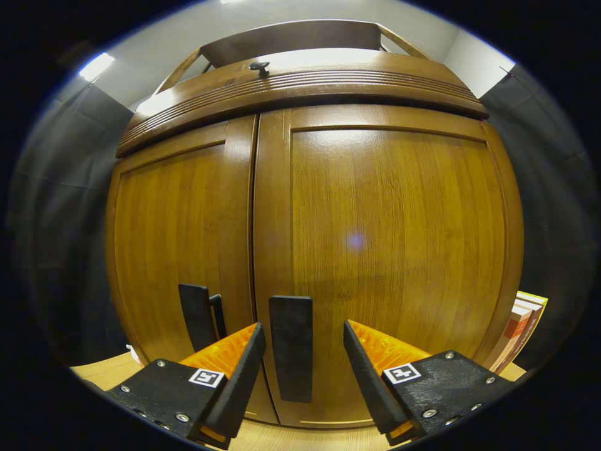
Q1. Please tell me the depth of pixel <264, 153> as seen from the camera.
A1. From the viewpoint of this photo, pixel <264, 153> is 182 mm away.

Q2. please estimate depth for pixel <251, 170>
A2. The distance from the camera to pixel <251, 170> is 186 mm.

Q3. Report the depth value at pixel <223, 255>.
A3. Pixel <223, 255> lies at roughly 184 mm from the camera.

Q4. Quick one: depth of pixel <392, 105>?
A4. In this image, the depth of pixel <392, 105> is roughly 173 mm.

